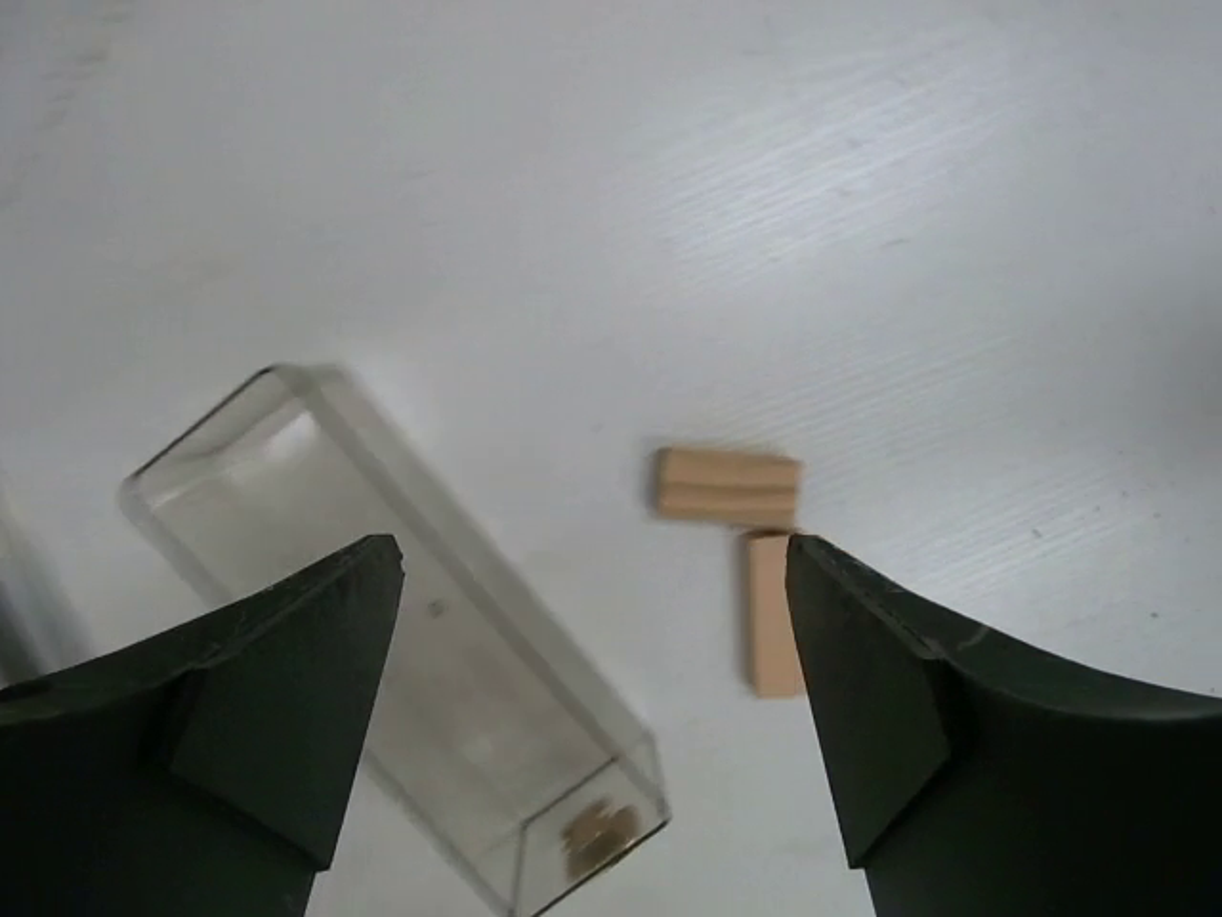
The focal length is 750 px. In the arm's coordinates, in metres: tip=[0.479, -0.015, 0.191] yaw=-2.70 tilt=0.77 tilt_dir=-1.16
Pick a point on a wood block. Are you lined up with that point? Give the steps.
Wood block: pixel (739, 488)
Spot straight below the gripper: (590, 455)
Offset right in the image ≈ 0.062 m
Offset up in the image ≈ -0.013 m
Image right, in the arm's axes = (cos(yaw), sin(yaw)) = (cos(-2.70), sin(-2.70)) = (-0.904, -0.427)
Image up, in the arm's axes = (-sin(yaw), cos(yaw)) = (0.427, -0.904)
Move = offset right × image right + offset up × image up = 0.062 × (-0.904, -0.427) + (-0.013) × (0.427, -0.904) = (-0.062, -0.015) m
Goal = tip + move = (0.479, -0.015) + (-0.062, -0.015) = (0.417, -0.030) m
Distance to move = √((-0.062)² + (-0.015)²) = 0.064 m
Lined up (within 0.02 m)? 0.064 ≥ 0.02, so no
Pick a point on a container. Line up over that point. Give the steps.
Container: pixel (503, 740)
Spot straight below the gripper: (590, 455)
Offset right in the image ≈ -0.043 m
Offset up in the image ≈ -0.132 m
Image right, in the arm's axes = (cos(yaw), sin(yaw)) = (cos(-2.70), sin(-2.70)) = (-0.904, -0.427)
Image up, in the arm's axes = (-sin(yaw), cos(yaw)) = (0.427, -0.904)
Move = offset right × image right + offset up × image up = -0.043 × (-0.904, -0.427) + (-0.132) × (0.427, -0.904) = (-0.017, 0.138) m
Goal = tip + move = (0.479, -0.015) + (-0.017, 0.138) = (0.462, 0.123) m
Distance to move = √((-0.017)² + 0.138²) = 0.139 m
Already lined up (within 0.02 m)? 0.139 ≥ 0.02, so no
